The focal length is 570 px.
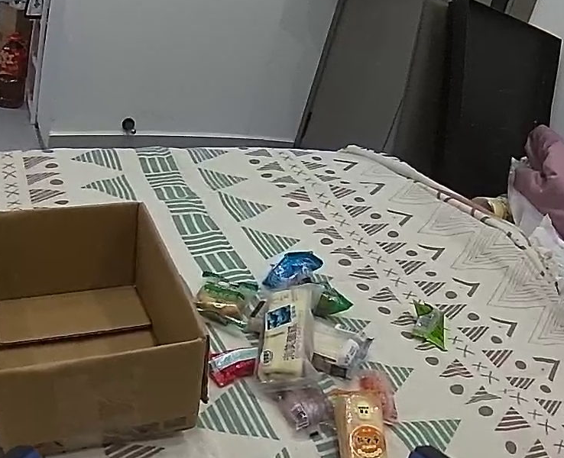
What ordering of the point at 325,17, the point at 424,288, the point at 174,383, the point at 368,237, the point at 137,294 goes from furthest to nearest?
the point at 325,17, the point at 368,237, the point at 424,288, the point at 137,294, the point at 174,383

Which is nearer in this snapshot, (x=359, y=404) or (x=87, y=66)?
(x=359, y=404)

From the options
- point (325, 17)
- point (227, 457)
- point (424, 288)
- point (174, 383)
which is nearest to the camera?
point (174, 383)

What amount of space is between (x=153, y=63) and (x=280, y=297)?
4.674 feet

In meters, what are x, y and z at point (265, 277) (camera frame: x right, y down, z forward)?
(-0.019, 0.055, 0.643)

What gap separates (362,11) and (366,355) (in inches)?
61.72

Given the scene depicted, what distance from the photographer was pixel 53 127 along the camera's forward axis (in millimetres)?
1764

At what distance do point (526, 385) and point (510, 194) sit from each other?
515 millimetres

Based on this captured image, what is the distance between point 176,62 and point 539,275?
54.99 inches

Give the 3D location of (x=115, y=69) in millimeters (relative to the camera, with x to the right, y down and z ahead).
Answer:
(-524, -530, 1747)

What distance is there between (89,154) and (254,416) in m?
0.523

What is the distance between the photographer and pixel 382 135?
1.779m

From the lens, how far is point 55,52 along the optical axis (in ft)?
5.448

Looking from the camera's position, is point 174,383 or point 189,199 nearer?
point 174,383

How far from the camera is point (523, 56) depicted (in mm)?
1128

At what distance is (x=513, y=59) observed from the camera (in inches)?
43.85

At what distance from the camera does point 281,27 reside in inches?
75.16

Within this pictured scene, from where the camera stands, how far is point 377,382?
20.66 inches

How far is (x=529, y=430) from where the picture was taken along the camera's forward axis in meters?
0.522

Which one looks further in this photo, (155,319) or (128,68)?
(128,68)

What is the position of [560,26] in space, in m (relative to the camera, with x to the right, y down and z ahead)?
(0.671, -0.506, 1.194)

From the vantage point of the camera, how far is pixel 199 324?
0.387m

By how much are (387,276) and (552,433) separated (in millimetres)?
300
